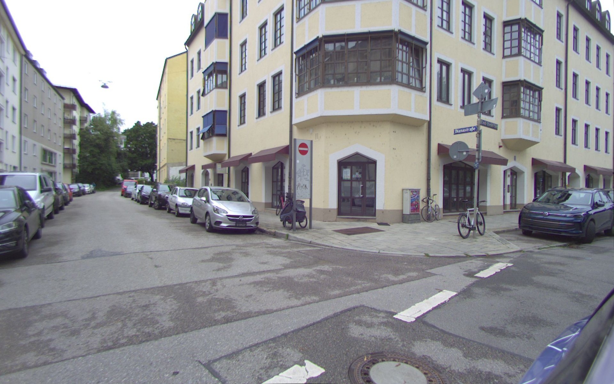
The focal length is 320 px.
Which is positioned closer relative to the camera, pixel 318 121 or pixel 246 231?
pixel 246 231

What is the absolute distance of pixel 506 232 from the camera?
11.0 metres

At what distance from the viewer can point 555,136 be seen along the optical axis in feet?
70.1

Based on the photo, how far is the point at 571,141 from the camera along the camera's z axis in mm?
22850

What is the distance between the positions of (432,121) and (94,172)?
2683 inches

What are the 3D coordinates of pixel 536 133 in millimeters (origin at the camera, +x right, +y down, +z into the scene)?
(13034, -2945, 17699)

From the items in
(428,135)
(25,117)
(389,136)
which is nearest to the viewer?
(389,136)

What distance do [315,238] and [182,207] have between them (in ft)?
26.6

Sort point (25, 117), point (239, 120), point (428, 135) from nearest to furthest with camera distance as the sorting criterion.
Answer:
1. point (428, 135)
2. point (239, 120)
3. point (25, 117)

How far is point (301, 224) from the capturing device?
10.9 m

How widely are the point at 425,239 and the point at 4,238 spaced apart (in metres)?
9.71

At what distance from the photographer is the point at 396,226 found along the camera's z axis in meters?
11.3

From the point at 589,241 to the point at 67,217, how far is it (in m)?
19.2

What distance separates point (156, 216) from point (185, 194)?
308cm

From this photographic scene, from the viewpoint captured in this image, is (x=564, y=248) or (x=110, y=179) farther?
(x=110, y=179)

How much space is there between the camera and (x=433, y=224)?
1222 centimetres

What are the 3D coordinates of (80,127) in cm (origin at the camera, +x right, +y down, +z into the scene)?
(-5179, -1367, 7375)

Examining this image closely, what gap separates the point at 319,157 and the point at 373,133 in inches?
91.7

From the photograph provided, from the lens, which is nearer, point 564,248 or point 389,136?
point 564,248

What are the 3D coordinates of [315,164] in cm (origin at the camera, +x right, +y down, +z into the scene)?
(51, -94, 1325)

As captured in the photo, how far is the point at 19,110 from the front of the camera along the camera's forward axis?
3242 centimetres

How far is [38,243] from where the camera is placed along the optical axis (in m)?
7.72

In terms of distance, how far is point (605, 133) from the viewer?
2712cm
